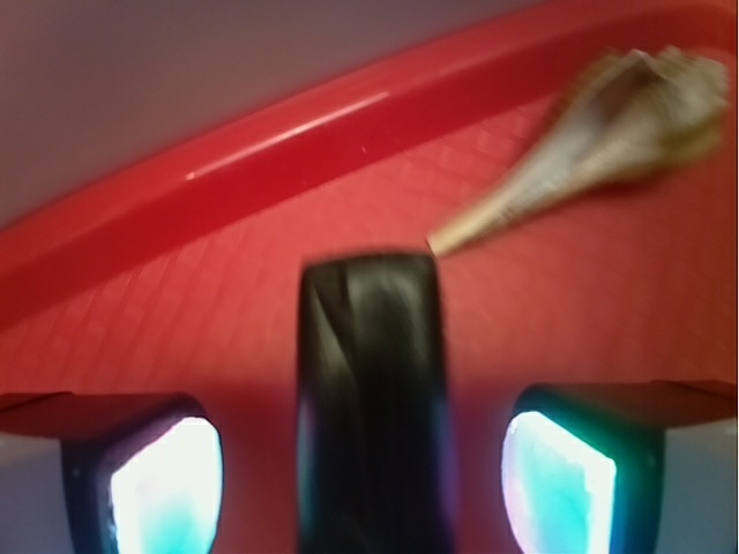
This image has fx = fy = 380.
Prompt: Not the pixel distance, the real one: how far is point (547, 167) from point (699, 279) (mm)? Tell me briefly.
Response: The actual distance between point (547, 167) and point (699, 279) is close to 56mm.

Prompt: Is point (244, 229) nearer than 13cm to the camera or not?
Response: yep

